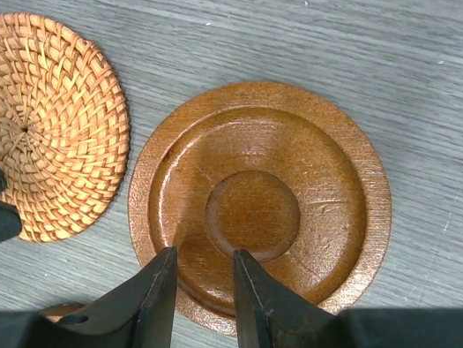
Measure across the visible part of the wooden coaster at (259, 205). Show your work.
Actual size: about 10.7 cm
Edges: (130, 231), (384, 177)
Apparent size = sqrt((384 - 130)^2 + (231 - 177)^2) = 260 px
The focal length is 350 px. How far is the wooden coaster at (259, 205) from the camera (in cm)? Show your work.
Depth = focal length * actual size / apparent size = 350 * 10.7 / 260 = 14.4 cm
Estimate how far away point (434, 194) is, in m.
0.137
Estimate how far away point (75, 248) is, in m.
0.178
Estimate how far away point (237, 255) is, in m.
0.130
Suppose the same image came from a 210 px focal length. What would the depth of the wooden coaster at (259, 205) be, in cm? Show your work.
Depth = focal length * actual size / apparent size = 210 * 10.7 / 260 = 8.6 cm
